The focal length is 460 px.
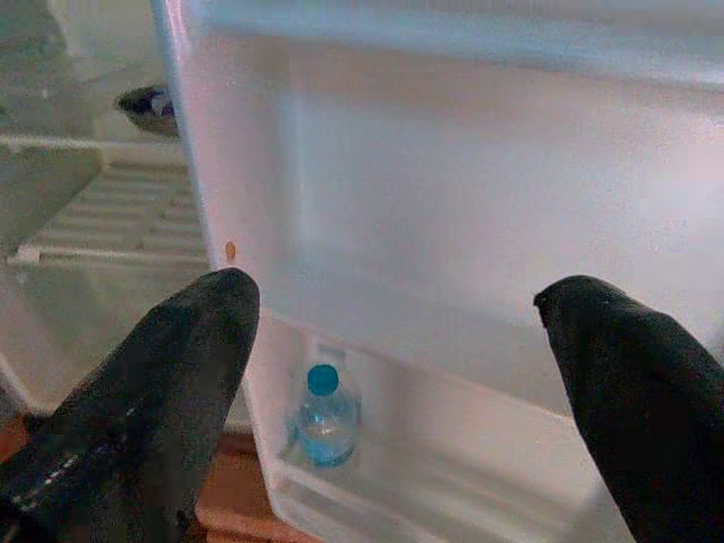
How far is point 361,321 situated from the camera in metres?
0.324

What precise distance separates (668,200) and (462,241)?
11.3 cm

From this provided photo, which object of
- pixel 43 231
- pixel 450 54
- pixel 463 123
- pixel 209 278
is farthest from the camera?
pixel 43 231

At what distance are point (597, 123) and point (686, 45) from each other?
67 mm

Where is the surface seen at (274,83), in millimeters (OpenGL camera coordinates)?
(-52, 110, -271)

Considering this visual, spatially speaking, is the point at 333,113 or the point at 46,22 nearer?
the point at 333,113

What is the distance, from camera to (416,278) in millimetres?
326

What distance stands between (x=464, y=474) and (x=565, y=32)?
0.422m

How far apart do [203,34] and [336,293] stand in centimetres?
18.9

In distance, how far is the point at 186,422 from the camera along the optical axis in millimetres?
68

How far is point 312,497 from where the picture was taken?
18.91 inches

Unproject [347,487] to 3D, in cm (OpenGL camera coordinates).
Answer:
(-1.4, -22.6, -47.2)

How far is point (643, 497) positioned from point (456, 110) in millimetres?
212

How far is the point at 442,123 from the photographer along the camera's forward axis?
252 mm

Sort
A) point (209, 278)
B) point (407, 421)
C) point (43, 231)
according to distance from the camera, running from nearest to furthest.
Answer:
point (209, 278), point (407, 421), point (43, 231)

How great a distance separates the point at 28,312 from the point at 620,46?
0.783 meters

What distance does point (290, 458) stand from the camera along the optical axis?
0.479 metres

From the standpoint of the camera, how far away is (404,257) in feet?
1.052

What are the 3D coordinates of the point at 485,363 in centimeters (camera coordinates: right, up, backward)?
(8.1, -6.2, -29.6)

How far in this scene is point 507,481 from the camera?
44.1cm

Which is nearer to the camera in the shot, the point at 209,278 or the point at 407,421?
the point at 209,278

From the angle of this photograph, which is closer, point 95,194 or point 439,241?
point 439,241

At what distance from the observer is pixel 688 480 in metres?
0.060
